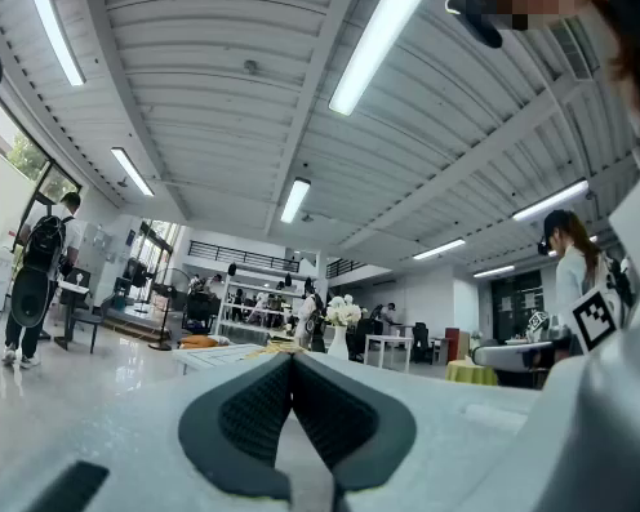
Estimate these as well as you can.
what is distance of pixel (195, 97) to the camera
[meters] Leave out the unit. 1.43
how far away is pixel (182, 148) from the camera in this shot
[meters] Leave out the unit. 2.09
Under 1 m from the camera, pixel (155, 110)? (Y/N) N
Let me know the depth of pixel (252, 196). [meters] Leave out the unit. 3.15
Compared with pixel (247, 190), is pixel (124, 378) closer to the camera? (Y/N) Y
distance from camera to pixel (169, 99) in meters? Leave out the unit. 1.38
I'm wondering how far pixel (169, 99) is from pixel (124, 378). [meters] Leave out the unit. 3.13
